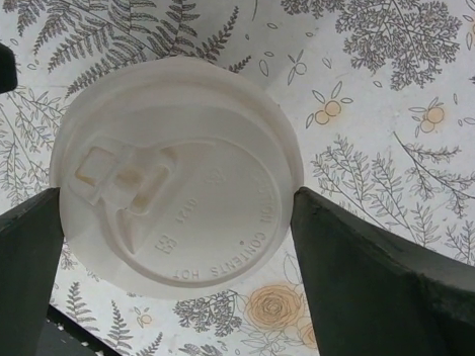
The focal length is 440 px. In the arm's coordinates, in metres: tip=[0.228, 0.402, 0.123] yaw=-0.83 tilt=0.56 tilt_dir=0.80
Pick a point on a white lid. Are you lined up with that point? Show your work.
White lid: pixel (176, 167)
Going straight down, the gripper lands at: (176, 191)
Offset right in the picture ≈ 0.001 m
Offset up in the picture ≈ 0.011 m
Picture right, in the arm's axes = (cos(yaw), sin(yaw)) = (cos(-0.83), sin(-0.83)) = (0.675, -0.738)
Picture up, in the arm's axes = (-sin(yaw), cos(yaw)) = (0.738, 0.675)
Move = offset right * picture right + offset up * picture up = 0.001 * (0.675, -0.738) + 0.011 * (0.738, 0.675) = (0.009, 0.007) m
New position = tip + move = (0.228, 0.402) + (0.009, 0.007) = (0.237, 0.409) m
Length of the move = sqrt(0.009^2 + 0.007^2) = 0.011 m
Lined up (within 0.02 m)? 0.011 < 0.02, so yes
